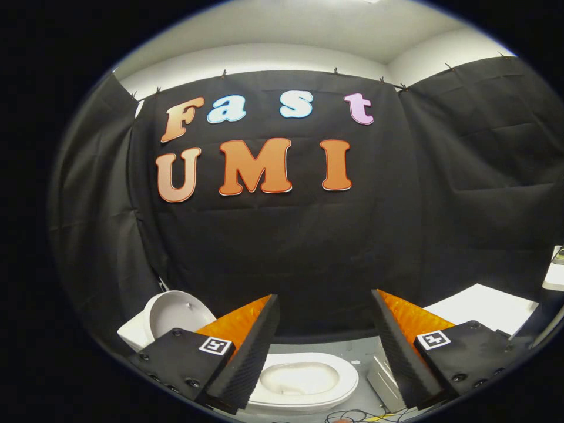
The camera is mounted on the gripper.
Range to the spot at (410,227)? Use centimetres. Maybe 108.3 cm.
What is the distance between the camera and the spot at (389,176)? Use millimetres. Depth: 1130 mm.
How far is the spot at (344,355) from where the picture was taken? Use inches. 35.5 in or so.
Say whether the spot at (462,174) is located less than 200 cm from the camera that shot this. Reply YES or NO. YES
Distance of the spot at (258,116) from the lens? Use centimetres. The spot at (258,116) sits about 113.0 cm away.
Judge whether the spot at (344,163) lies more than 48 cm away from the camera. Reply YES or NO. YES
